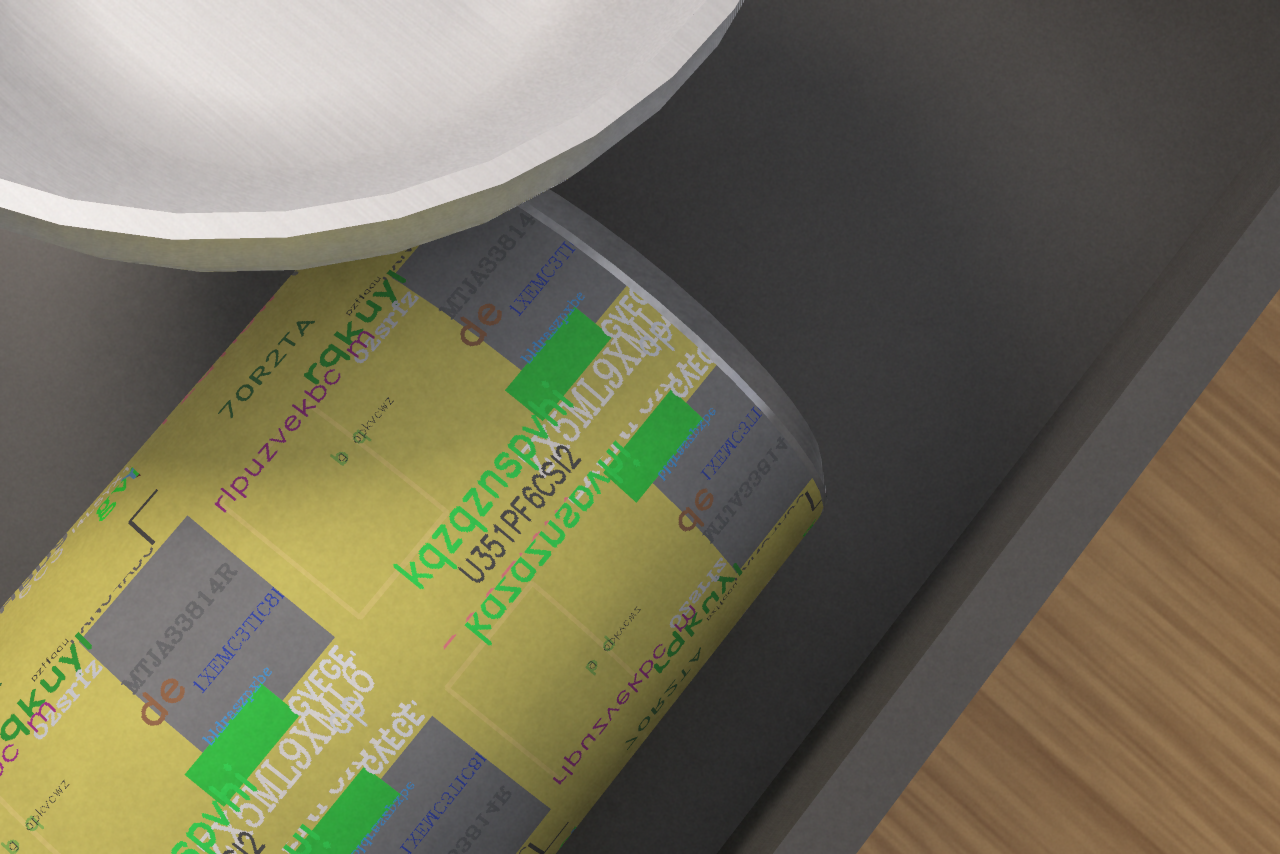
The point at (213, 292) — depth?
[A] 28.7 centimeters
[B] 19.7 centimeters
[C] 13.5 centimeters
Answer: A
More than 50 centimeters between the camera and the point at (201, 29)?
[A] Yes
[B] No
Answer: B
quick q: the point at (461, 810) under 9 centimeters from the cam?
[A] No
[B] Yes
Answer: A
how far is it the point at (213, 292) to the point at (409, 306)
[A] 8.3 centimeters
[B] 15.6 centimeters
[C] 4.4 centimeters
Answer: A
